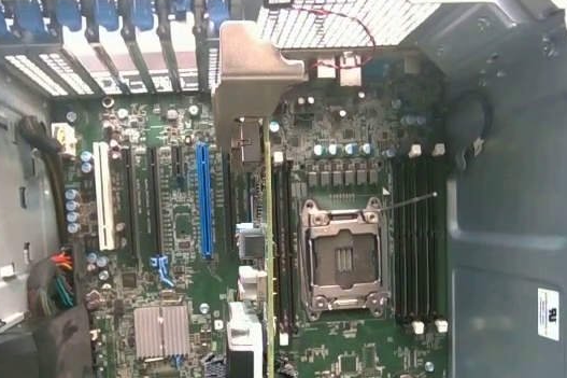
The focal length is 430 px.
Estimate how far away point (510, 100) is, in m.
0.280
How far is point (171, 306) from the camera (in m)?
0.357
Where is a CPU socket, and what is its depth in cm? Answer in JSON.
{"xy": [343, 263], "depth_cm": 36.0}
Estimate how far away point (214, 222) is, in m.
0.354
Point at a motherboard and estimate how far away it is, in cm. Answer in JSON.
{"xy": [169, 219], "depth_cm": 35.4}
